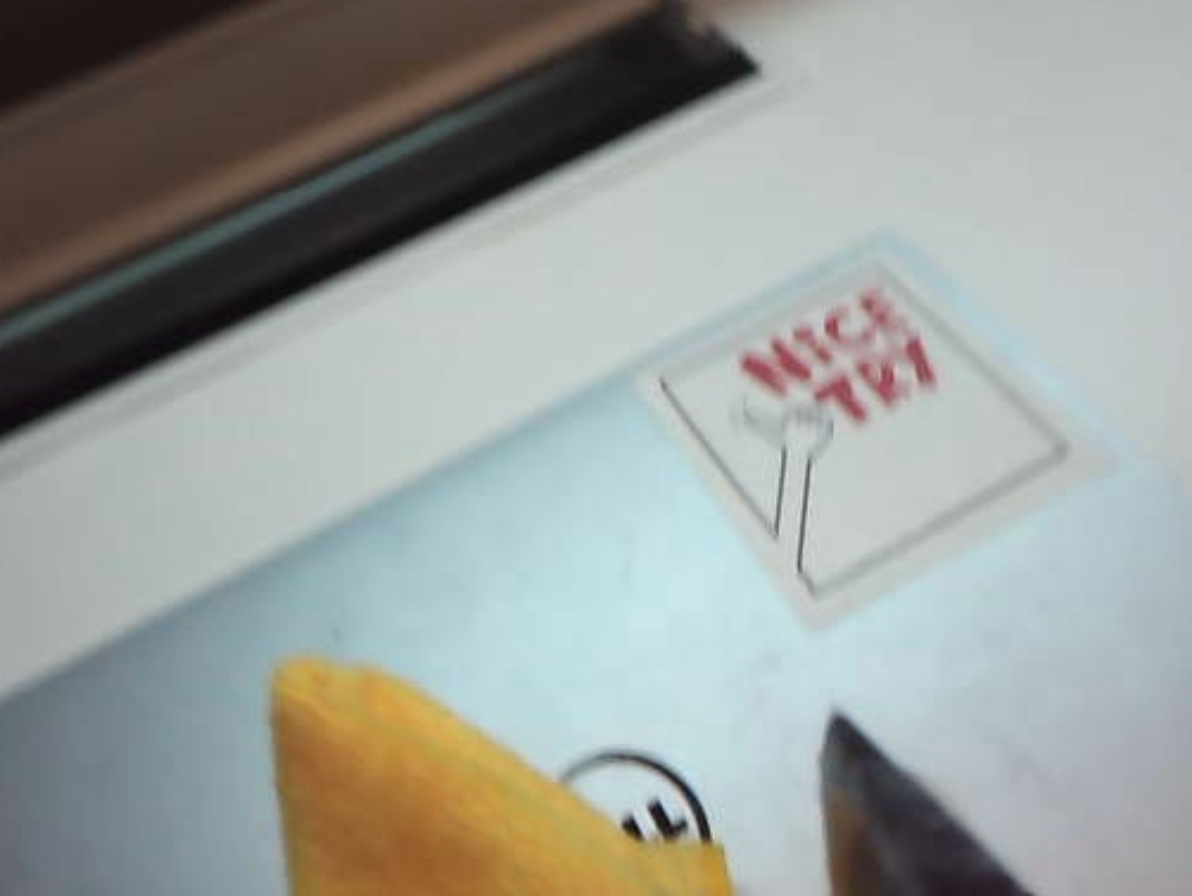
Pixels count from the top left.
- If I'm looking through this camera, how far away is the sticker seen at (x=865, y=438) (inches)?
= 11.4
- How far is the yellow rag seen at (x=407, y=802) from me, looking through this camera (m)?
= 0.193
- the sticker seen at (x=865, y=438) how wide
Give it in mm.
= 86
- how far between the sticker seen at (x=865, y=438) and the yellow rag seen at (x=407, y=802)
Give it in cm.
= 15.9
